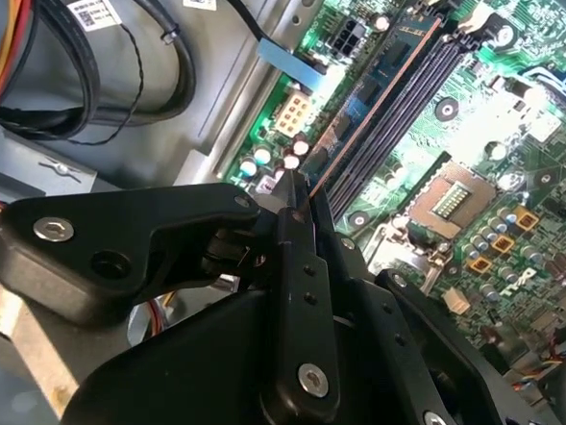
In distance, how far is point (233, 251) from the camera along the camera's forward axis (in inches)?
4.25

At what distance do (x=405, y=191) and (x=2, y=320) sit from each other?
188 mm

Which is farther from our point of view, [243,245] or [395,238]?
[395,238]

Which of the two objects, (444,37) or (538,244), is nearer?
(444,37)

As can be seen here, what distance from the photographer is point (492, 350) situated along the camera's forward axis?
0.267m

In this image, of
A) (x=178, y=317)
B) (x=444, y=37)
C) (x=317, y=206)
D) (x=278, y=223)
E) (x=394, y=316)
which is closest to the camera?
(x=394, y=316)

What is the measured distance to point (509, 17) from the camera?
16.7 cm

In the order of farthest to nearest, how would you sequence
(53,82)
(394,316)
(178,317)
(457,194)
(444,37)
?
1. (178,317)
2. (457,194)
3. (53,82)
4. (444,37)
5. (394,316)

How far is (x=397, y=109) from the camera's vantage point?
18.2 cm

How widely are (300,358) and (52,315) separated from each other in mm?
44

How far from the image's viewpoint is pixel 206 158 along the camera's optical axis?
0.673 feet

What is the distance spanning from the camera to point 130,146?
0.687ft

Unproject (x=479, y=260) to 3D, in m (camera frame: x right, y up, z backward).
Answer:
(0.119, -0.029, -0.226)

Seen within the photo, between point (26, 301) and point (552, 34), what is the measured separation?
0.221 metres

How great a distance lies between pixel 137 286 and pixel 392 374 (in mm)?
50

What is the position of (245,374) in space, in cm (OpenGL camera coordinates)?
(-0.7, -2.9, -6.7)

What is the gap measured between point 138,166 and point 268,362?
176mm

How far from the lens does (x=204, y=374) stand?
64 millimetres

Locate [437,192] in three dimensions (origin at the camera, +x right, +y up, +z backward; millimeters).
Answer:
(86, 11, -210)

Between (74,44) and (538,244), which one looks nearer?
(74,44)

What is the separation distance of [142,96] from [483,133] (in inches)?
7.03

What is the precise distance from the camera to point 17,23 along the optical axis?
0.431ft

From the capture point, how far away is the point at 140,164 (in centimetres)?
21.5
